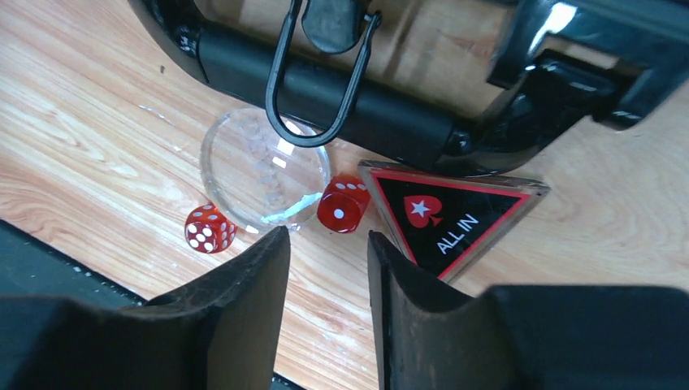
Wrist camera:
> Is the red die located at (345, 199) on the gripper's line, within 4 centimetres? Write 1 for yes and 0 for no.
1
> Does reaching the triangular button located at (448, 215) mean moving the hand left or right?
right
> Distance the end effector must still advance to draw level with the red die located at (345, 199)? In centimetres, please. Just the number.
0.5
